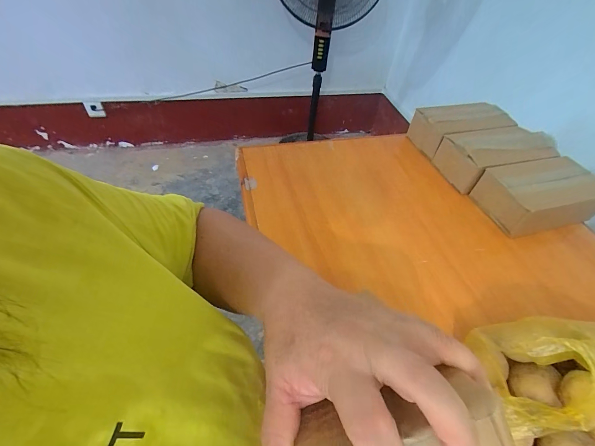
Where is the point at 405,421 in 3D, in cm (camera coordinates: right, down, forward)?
(5.6, 10.3, 14.6)

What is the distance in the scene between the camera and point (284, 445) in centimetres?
15.5

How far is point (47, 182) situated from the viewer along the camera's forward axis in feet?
0.64

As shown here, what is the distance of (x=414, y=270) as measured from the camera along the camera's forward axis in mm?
462

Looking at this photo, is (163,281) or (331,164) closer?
(163,281)

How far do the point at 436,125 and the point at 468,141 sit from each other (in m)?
0.11

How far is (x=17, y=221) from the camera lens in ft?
0.55

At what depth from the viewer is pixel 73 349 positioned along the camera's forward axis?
16.2 centimetres

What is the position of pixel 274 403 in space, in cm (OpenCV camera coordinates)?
(-1.3, 10.7, 16.8)

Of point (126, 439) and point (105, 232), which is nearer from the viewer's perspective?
point (126, 439)

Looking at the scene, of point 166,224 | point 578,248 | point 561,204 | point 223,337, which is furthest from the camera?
point 578,248

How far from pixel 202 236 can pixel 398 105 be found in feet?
7.72

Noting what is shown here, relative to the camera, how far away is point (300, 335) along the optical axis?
18.1 centimetres

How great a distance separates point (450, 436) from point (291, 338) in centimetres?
9.4

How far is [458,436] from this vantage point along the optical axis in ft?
0.42

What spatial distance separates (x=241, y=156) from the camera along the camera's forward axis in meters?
0.67

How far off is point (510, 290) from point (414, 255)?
0.482 feet

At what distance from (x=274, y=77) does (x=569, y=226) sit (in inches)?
82.58

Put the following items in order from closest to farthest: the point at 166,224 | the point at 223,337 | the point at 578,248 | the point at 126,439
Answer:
the point at 126,439, the point at 223,337, the point at 166,224, the point at 578,248

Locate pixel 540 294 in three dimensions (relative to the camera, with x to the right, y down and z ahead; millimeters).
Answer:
(374, 111, 437)

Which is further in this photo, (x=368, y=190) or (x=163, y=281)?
(x=368, y=190)

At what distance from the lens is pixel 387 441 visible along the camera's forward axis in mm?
126

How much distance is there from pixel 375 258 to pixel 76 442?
0.41 metres
